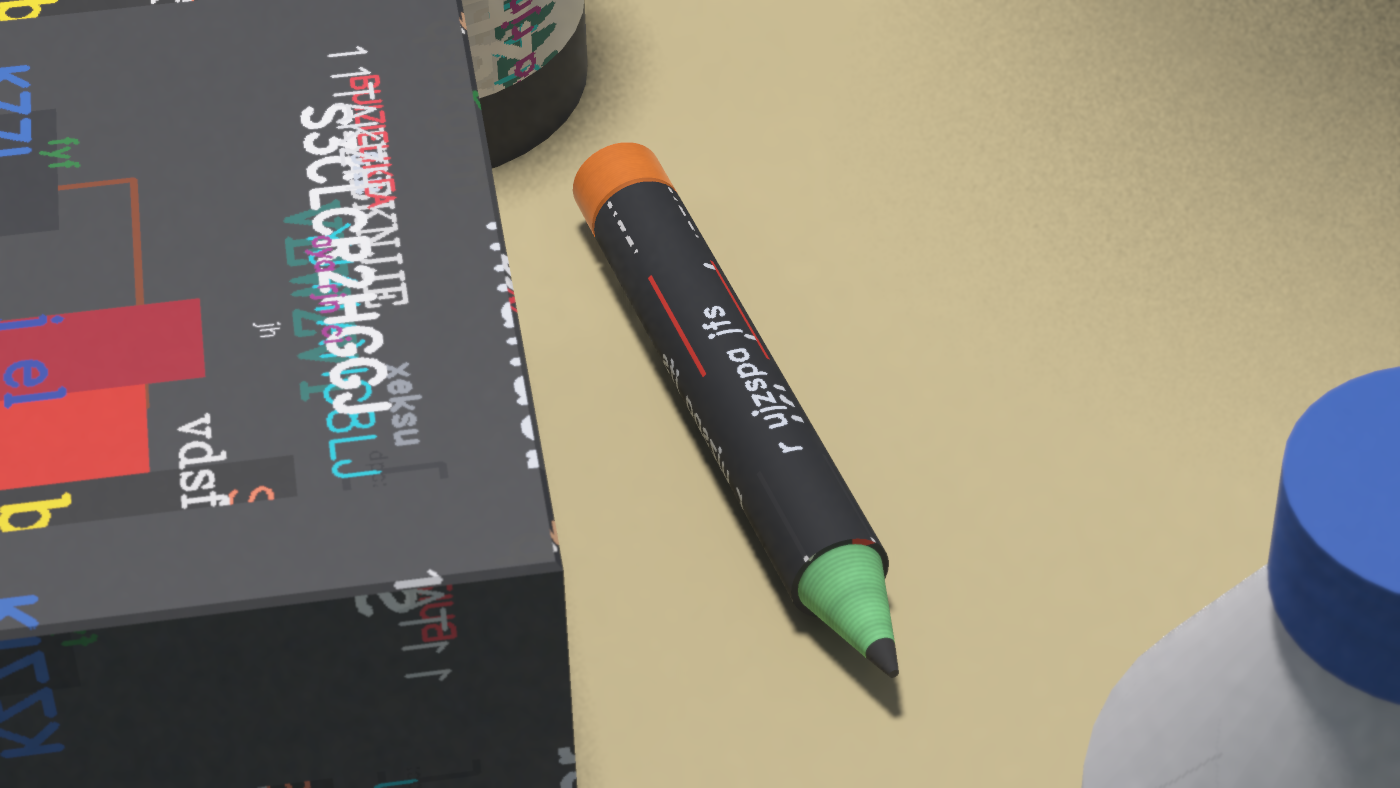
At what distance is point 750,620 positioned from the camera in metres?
0.462

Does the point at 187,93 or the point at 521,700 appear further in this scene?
the point at 187,93

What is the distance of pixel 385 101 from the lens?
42.3 cm

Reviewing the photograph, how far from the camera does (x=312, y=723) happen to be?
372mm

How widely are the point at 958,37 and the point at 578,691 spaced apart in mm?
161

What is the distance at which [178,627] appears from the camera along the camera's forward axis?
0.358m

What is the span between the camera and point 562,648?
1.214 ft

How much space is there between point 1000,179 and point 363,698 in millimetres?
197

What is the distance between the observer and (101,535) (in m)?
0.366

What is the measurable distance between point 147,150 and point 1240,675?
0.585 ft

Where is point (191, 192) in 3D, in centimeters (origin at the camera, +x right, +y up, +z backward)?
(-6.3, 2.5, -41.0)

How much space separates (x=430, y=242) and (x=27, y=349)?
5.0cm

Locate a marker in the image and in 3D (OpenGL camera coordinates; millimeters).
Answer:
(739,399), at (6, -1, -475)

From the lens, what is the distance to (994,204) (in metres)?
0.529

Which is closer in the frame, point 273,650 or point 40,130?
point 273,650

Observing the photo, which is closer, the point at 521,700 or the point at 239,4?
the point at 521,700

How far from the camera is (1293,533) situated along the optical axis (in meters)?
0.281

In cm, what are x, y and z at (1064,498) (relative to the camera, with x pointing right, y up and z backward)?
(5.3, -1.5, -47.9)
